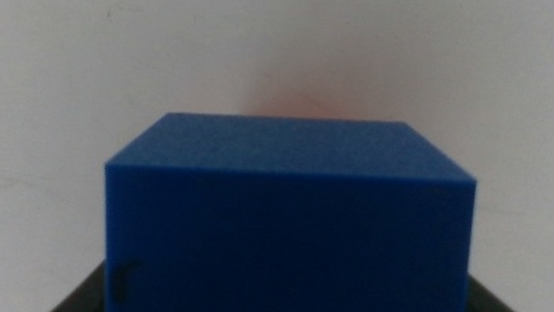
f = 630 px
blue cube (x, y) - column 286, row 251
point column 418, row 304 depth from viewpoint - 9.9 centimetres.
